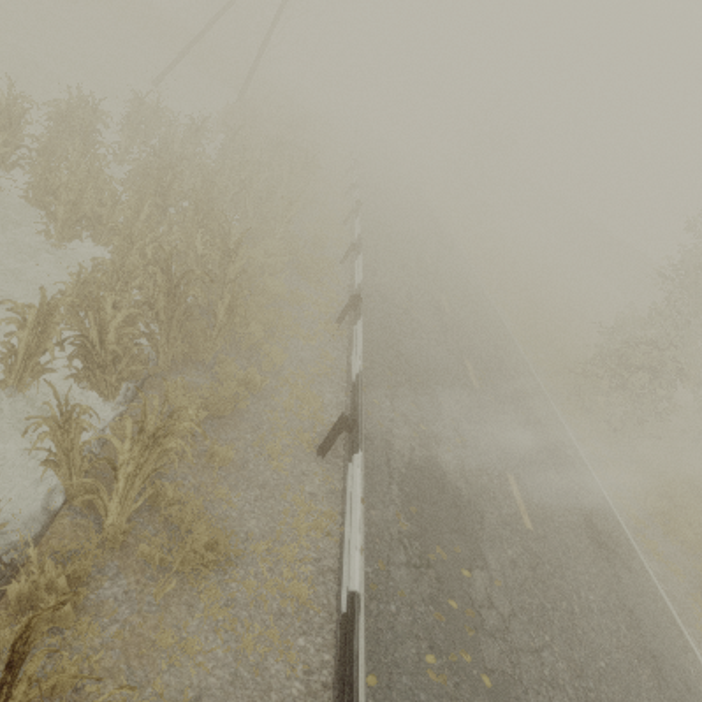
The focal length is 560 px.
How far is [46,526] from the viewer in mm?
6423

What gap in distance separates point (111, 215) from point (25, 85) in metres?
10.1

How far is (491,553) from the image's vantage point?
9488 millimetres

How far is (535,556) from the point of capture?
1008cm

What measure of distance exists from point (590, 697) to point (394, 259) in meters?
16.2

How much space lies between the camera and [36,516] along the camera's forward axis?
6553 mm

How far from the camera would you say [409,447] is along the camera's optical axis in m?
10.9

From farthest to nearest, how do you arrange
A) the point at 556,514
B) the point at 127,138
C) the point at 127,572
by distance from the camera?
1. the point at 127,138
2. the point at 556,514
3. the point at 127,572

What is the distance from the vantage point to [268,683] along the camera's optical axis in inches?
241

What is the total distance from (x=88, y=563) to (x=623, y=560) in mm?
10519

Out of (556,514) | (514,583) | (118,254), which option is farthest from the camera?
(556,514)

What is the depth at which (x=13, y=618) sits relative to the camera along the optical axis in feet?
17.8

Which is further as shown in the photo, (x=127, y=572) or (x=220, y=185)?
(x=220, y=185)

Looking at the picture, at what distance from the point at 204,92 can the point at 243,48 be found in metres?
12.1

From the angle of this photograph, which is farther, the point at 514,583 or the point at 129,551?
the point at 514,583

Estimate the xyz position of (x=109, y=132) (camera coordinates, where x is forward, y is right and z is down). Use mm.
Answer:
(18231, -7856, -7230)

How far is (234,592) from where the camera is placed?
21.7ft

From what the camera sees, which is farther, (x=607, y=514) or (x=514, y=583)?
(x=607, y=514)

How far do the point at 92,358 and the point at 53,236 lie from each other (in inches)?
167

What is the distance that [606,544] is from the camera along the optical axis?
12.0 metres

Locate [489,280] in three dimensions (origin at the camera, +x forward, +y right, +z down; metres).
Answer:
(29.48, 7.46, -3.88)
